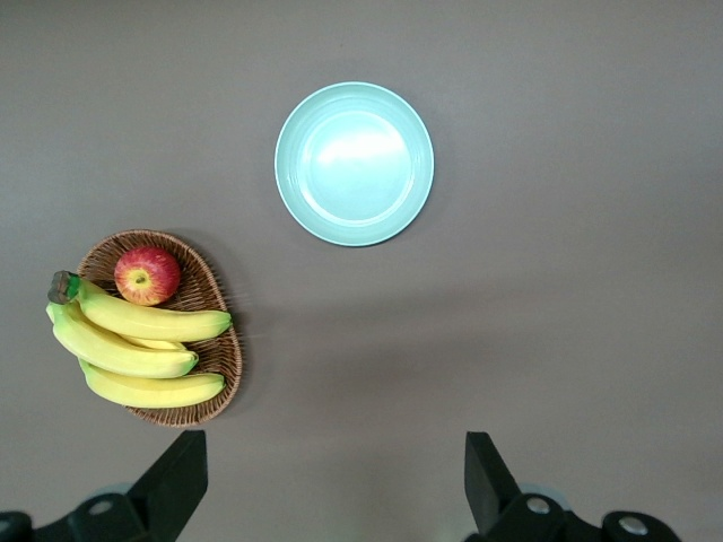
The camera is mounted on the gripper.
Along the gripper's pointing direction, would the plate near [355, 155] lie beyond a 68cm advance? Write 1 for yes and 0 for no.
0

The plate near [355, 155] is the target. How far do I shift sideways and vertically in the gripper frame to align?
left 0.3cm and up 18.0cm

